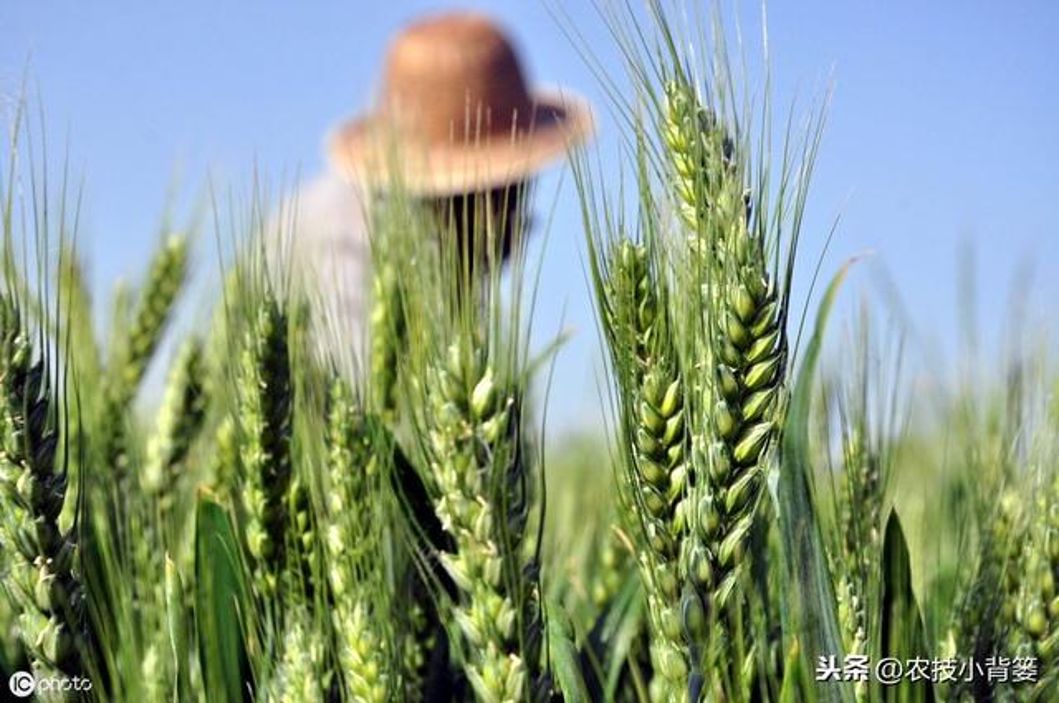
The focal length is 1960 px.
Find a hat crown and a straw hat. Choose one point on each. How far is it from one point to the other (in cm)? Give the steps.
Hat crown: at (454, 81), depth ≈ 265.7 cm
Straw hat: at (459, 113), depth ≈ 269.8 cm
Offset across the image ≈ 3.8 cm
Depth offset = 269.8 - 265.7 = 4.1 cm
Distance = √(offset across the image² + depth offset²) = √(3.8² + 4.1²) = 5.6 cm
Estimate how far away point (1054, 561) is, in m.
1.098
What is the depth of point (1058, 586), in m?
1.094
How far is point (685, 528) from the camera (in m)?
0.997
